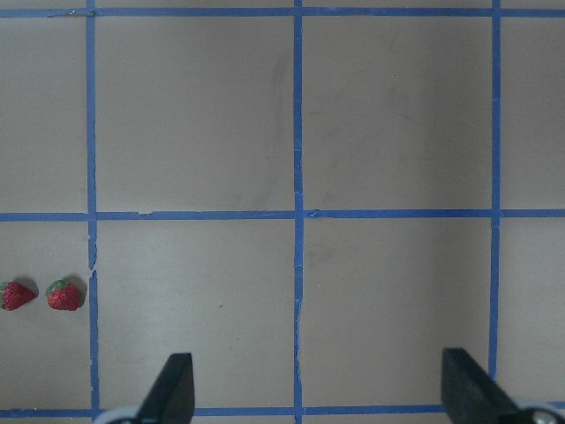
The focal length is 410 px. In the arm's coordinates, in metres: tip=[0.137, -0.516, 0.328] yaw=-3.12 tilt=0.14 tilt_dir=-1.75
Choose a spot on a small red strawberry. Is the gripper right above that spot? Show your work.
Small red strawberry: pixel (14, 295)
Spot straight below the gripper: (289, 269)
Offset right in the image ≈ -0.312 m
Offset up in the image ≈ -0.018 m
Image right, in the arm's axes = (cos(yaw), sin(yaw)) = (cos(-3.12), sin(-3.12)) = (-1.000, -0.022)
Image up, in the arm's axes = (-sin(yaw), cos(yaw)) = (0.022, -1.000)
Move = offset right × image right + offset up × image up = -0.312 × (-1.000, -0.022) + (-0.018) × (0.022, -1.000) = (0.312, 0.025) m
New position = tip + move = (0.137, -0.516) + (0.312, 0.025) = (0.449, -0.491) m
Length of the move = √(0.312² + 0.025²) = 0.313 m
Lined up (within 0.02 m)? 0.313 ≥ 0.02, so no
